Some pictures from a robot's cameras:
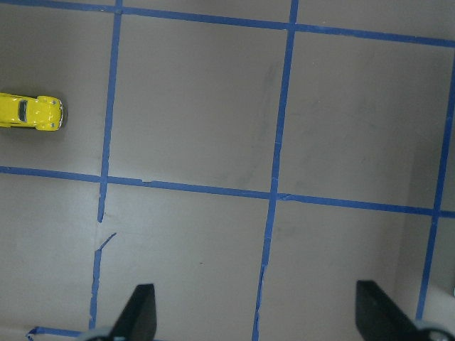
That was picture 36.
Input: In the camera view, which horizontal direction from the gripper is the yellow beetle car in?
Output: Left.
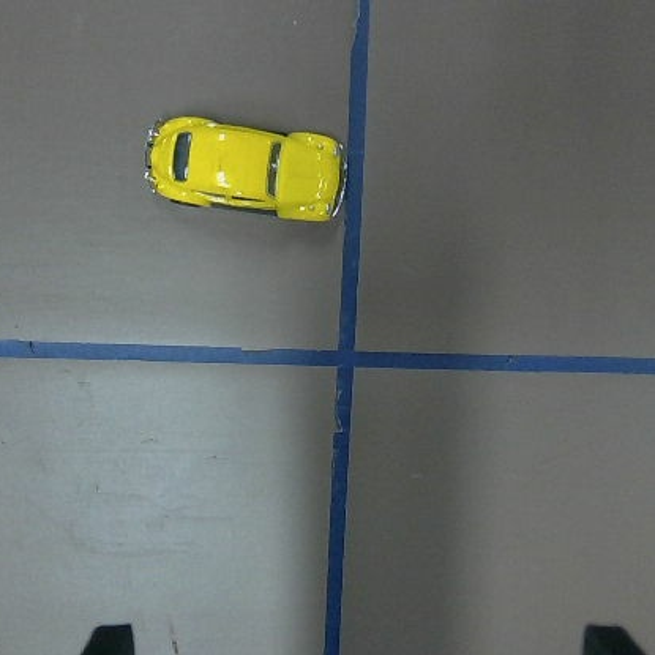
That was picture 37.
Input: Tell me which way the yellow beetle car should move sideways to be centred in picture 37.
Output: Right.
